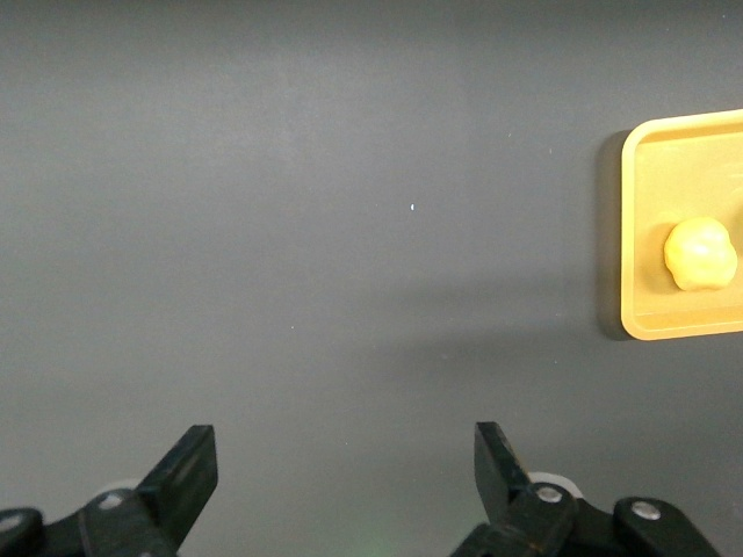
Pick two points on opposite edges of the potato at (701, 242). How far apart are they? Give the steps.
True size ≈ 8.6 cm
Opposite edges: (701, 217), (701, 290)
Size in pixels = 290 − 217 = 73 px
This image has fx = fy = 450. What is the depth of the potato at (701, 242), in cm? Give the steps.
Depth = focal length × true size / size in pixels = 450 × 8.6 / 73 = 53.0 cm
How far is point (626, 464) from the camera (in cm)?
62.7
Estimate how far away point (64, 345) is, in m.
0.60
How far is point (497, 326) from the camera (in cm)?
58.7
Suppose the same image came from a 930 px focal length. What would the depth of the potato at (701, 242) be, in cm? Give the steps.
Depth = focal length × true size / size in pixels = 930 × 8.6 / 73 = 109.6 cm
